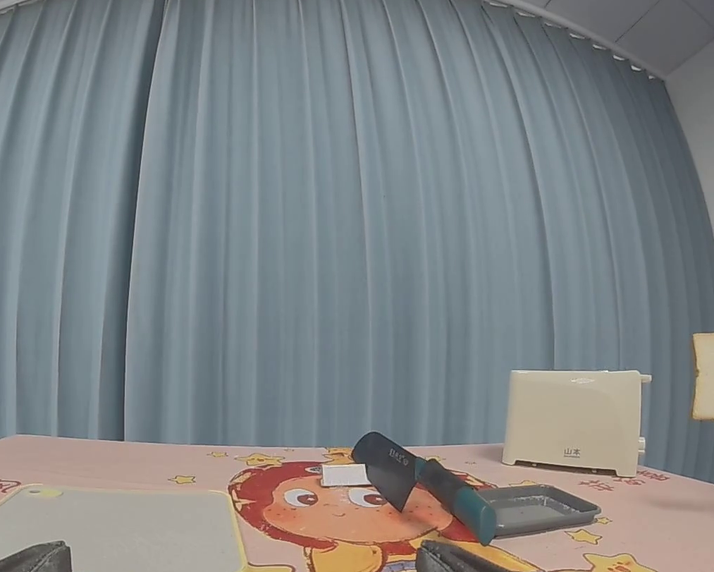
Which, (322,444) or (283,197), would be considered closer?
(322,444)

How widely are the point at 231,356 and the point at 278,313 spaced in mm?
210

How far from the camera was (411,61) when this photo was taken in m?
1.56

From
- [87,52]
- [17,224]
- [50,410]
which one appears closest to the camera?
[50,410]

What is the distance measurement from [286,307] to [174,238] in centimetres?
45.6

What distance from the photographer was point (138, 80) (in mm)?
1254

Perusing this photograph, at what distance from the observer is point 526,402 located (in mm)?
592

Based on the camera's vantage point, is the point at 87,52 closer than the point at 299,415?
No

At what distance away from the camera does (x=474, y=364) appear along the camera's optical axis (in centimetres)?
133.2

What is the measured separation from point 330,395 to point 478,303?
0.64 metres

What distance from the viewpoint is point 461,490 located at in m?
0.29

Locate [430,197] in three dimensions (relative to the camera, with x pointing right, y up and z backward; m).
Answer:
(0.274, 0.326, -1.420)

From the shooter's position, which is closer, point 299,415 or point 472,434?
point 299,415

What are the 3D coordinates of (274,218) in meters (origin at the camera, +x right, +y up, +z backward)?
(-0.271, 0.237, -1.261)

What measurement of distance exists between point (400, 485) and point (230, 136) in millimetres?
1314

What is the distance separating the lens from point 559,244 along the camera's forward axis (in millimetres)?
1537

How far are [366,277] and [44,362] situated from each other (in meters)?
1.17

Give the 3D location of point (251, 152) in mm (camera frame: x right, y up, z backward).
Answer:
(-350, 489, -1284)

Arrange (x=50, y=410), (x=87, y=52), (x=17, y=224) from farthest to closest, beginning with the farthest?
1. (x=87, y=52)
2. (x=17, y=224)
3. (x=50, y=410)

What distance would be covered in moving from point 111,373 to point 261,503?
928 millimetres

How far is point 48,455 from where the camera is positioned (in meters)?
0.39

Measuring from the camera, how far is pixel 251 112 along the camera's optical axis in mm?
1330

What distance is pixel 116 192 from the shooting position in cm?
110.7
